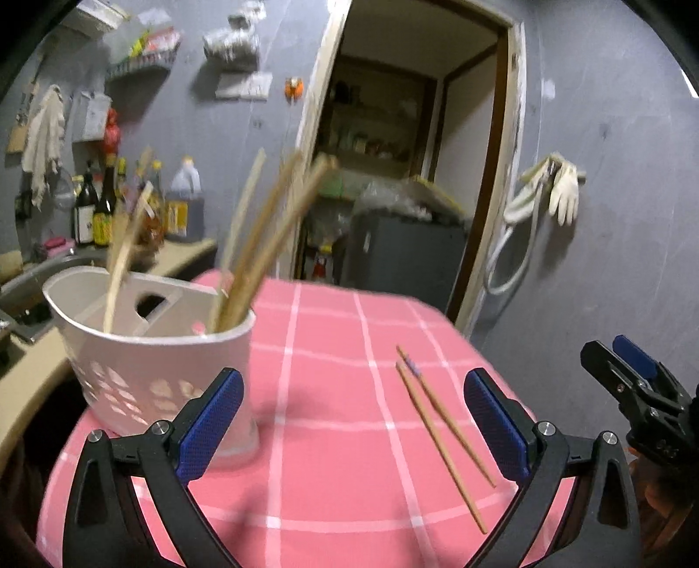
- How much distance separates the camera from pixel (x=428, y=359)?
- 0.359m
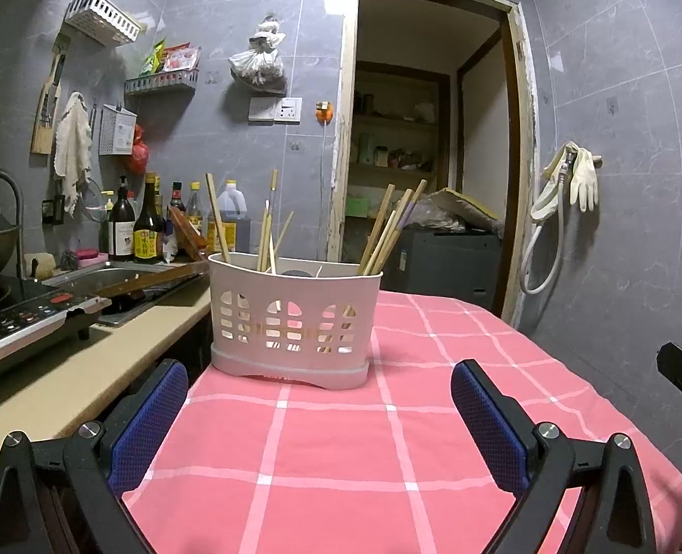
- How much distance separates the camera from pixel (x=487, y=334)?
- 0.504m
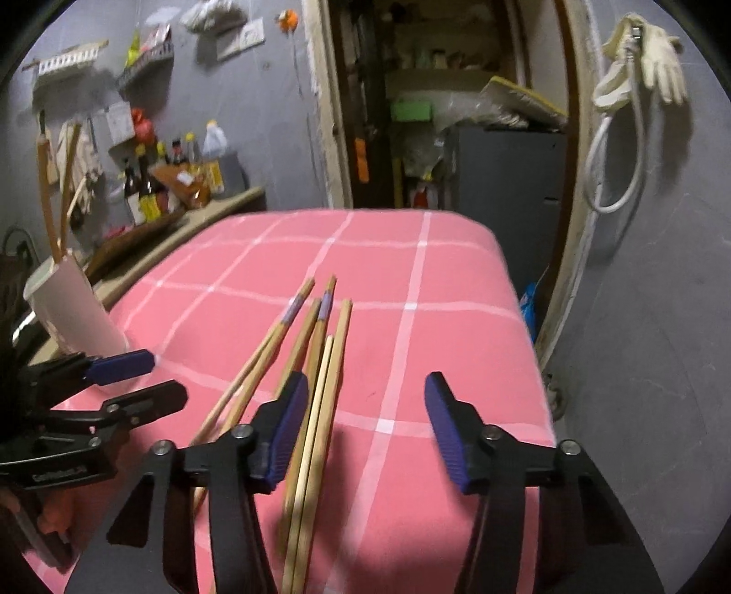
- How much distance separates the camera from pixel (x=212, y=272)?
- 0.307m
